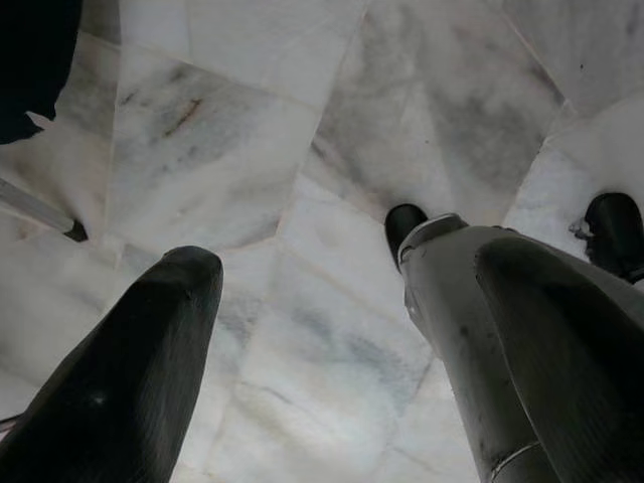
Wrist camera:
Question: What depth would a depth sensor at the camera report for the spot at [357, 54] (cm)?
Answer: Roughly 59.1 cm

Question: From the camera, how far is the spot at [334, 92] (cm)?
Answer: Roughly 60.2 cm

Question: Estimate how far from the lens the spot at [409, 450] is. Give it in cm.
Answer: Roughly 65.6 cm

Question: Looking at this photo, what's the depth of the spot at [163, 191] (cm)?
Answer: Roughly 65.5 cm

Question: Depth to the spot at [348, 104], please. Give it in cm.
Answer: Roughly 60.2 cm

